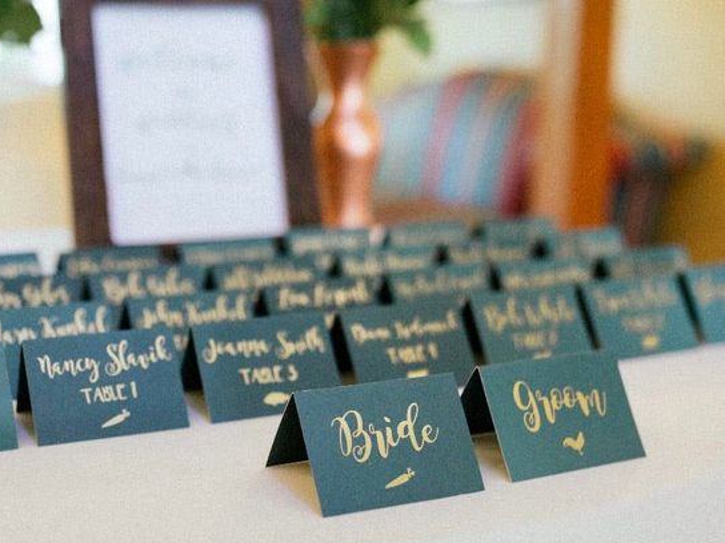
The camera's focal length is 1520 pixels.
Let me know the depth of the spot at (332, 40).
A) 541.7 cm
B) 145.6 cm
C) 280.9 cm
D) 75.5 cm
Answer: B) 145.6 cm
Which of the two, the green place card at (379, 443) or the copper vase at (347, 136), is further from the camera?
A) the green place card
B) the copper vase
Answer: B) the copper vase
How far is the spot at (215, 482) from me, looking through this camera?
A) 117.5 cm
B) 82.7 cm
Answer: B) 82.7 cm
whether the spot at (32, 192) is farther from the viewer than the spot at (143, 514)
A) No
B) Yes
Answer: B) Yes
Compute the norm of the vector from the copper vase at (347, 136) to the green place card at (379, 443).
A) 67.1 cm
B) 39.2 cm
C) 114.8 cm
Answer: A) 67.1 cm
